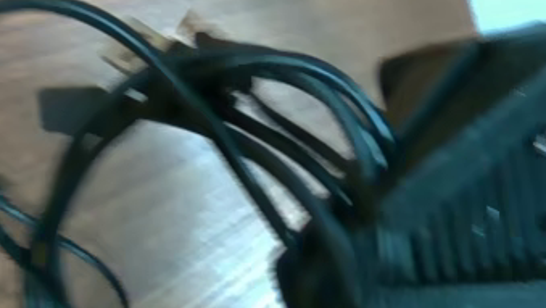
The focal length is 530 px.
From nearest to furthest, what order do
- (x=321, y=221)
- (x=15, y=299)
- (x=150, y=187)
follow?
(x=321, y=221)
(x=15, y=299)
(x=150, y=187)

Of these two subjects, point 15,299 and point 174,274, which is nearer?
point 15,299

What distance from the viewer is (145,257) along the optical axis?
23.2cm

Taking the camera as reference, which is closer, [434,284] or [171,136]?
[434,284]

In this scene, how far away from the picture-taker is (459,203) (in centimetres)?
10.7

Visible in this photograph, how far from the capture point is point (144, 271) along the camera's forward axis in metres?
0.231

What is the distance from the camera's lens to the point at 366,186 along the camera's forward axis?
111 millimetres

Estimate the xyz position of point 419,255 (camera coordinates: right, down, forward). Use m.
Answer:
(0.030, 0.021, 0.108)

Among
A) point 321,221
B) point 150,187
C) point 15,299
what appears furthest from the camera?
point 150,187

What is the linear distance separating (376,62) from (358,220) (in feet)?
0.947

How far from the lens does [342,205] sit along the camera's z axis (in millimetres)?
112

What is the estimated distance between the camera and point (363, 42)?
370 millimetres

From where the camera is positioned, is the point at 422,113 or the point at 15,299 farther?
the point at 15,299

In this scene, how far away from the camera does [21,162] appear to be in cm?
19.7

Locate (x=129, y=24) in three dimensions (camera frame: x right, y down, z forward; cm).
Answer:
(-6.5, -5.8, 23.7)

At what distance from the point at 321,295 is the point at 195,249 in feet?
0.516

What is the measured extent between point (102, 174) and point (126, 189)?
1.3 cm

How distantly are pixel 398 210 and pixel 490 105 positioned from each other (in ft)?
0.092

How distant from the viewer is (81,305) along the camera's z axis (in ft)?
0.684

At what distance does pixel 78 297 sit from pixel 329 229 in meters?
0.144

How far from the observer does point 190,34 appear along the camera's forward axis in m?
0.262

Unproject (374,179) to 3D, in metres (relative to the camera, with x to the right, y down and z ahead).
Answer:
(0.021, 0.006, 0.111)

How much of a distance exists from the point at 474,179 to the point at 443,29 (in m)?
0.380
